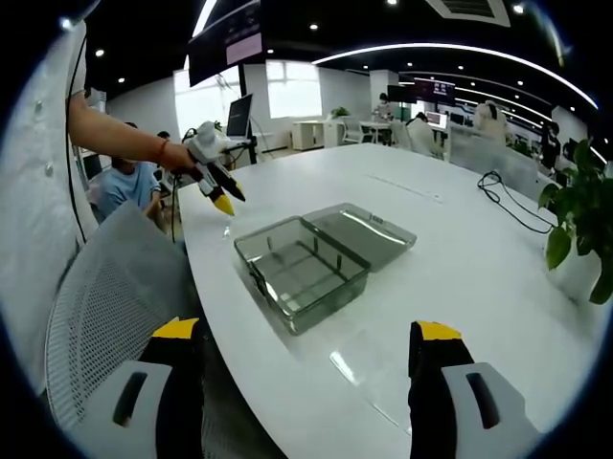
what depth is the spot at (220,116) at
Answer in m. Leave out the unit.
3.870
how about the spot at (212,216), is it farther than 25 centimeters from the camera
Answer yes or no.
yes
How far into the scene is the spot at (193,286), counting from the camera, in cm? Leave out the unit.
29.8
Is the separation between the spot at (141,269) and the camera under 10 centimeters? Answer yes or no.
no
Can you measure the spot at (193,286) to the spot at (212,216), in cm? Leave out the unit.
21.3
